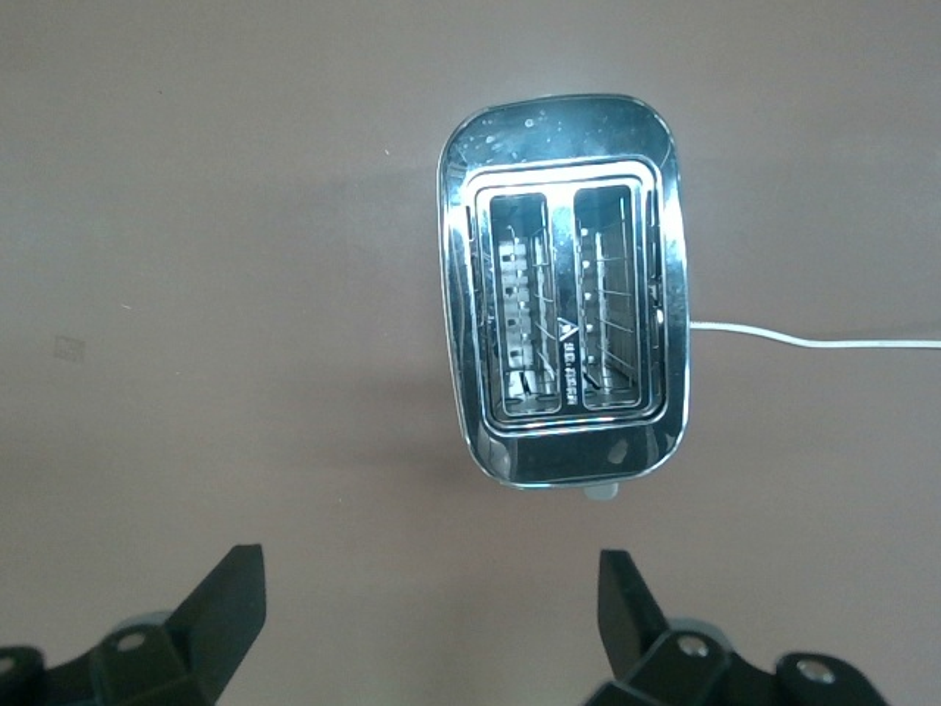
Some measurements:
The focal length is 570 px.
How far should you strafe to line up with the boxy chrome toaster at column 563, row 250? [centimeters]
right 7 centimeters
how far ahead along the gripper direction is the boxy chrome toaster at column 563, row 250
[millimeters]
about 211 millimeters
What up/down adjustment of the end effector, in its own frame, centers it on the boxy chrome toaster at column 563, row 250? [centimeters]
up 10 centimeters
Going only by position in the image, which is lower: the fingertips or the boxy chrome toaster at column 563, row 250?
the fingertips
